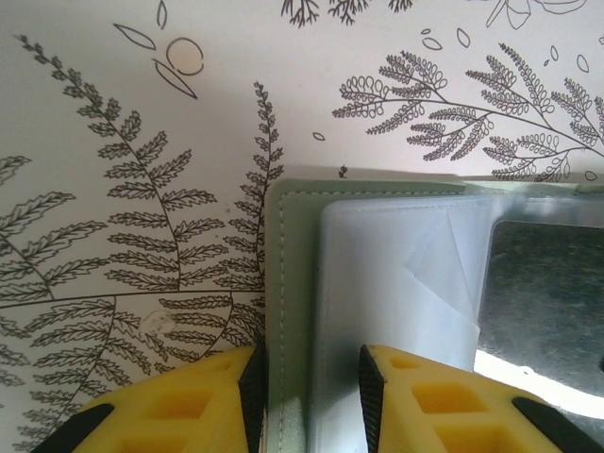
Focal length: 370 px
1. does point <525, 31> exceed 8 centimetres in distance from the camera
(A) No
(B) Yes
(B) Yes
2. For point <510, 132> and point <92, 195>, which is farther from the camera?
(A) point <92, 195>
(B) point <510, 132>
(B) point <510, 132>
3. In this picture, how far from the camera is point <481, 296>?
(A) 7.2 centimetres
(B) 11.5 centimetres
(B) 11.5 centimetres
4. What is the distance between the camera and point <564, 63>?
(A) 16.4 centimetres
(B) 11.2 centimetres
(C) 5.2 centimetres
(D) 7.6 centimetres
(B) 11.2 centimetres
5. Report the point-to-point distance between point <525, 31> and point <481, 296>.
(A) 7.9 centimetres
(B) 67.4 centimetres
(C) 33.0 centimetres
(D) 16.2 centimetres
(A) 7.9 centimetres
